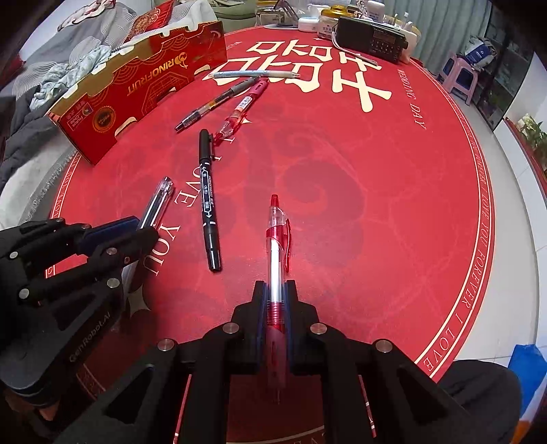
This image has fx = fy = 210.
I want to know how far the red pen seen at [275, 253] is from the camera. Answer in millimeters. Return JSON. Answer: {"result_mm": 130}
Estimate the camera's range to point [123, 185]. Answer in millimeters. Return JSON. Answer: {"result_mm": 168}
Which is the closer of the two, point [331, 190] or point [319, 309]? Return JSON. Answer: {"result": "point [319, 309]"}
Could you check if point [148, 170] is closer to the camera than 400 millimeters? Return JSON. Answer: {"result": true}
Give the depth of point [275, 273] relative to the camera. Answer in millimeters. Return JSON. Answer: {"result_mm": 125}
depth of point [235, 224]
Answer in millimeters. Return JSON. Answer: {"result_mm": 148}
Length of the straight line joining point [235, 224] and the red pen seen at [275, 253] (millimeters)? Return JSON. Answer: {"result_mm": 38}
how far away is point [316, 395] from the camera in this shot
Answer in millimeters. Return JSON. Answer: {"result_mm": 100}
